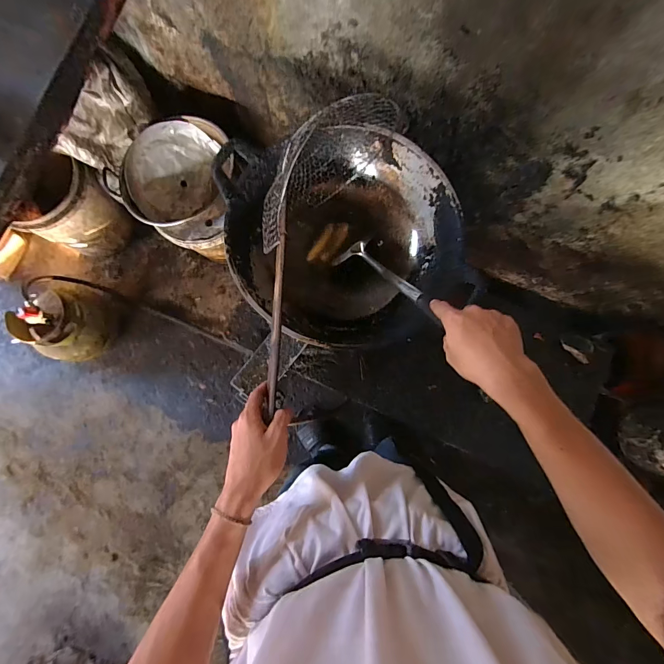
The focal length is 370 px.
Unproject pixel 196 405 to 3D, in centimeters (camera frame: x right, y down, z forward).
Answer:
(-54.8, 29.8, 148.6)

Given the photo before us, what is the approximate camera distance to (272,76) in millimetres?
981

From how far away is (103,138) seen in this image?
117.6cm

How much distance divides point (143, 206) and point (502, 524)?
1.75 meters

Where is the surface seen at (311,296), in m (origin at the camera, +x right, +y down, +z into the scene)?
(-0.044, -0.077, 0.796)

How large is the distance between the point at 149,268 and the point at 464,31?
56.00 inches

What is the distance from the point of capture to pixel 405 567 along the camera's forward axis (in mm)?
329

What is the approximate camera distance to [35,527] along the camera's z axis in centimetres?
148.0

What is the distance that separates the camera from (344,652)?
250 mm

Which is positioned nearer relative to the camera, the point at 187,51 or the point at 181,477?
the point at 187,51

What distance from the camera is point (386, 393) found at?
3.111ft

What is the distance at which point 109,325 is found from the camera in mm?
1547

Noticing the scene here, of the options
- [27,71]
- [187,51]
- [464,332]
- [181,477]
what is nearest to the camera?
[464,332]

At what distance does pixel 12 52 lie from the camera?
80.8 cm

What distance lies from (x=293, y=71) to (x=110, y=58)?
0.55m

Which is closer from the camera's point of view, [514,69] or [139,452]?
[514,69]

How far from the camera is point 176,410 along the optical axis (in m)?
1.50

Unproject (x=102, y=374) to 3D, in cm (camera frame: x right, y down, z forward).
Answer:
(-97.3, 18.0, 156.1)

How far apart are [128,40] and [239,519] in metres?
1.38

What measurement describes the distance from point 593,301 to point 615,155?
92.0cm

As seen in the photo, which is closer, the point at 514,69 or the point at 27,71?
the point at 514,69

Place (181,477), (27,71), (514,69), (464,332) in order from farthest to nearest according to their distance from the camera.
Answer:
(181,477), (27,71), (514,69), (464,332)

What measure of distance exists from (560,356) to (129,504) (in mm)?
1643
